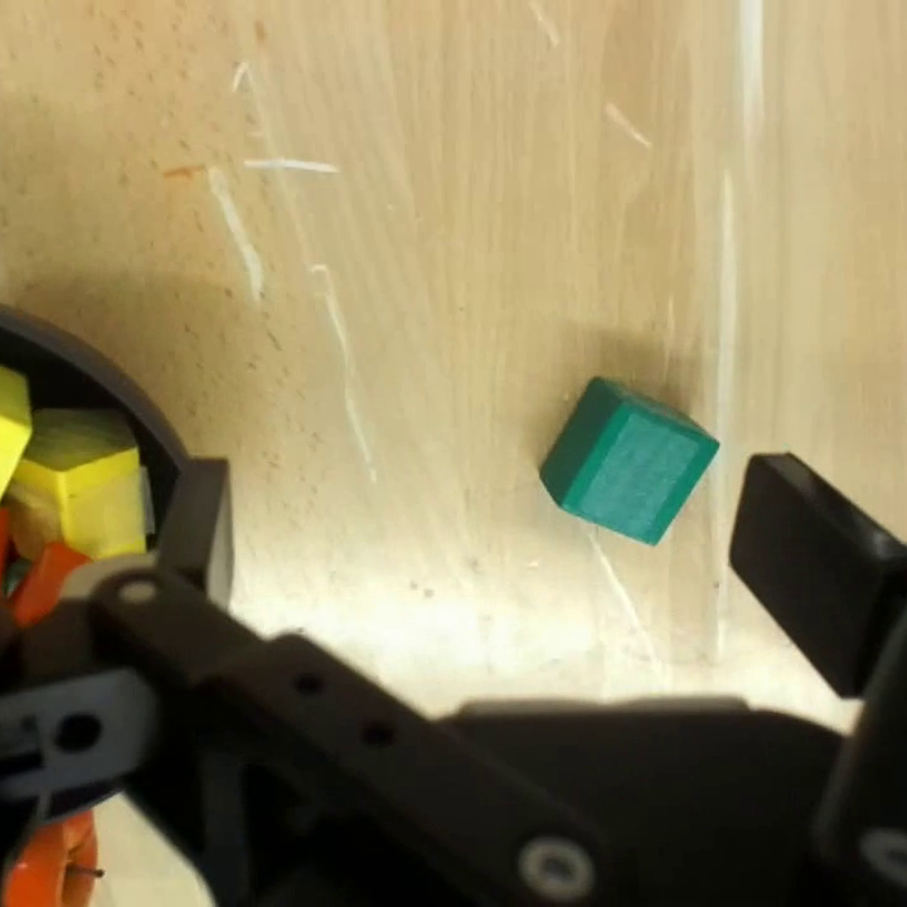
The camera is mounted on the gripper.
Q1. If this photo were flipped vertically, which side would the yellow block at column 76, row 474 be on, left or right? Answer in JSON.
A1. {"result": "left"}

Q2. After a 180-degree roll of the camera about its lens axis, is the yellow block at column 76, row 474 pictured to the right or left of the green block at column 630, row 457? Answer in JSON.
A2. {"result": "right"}

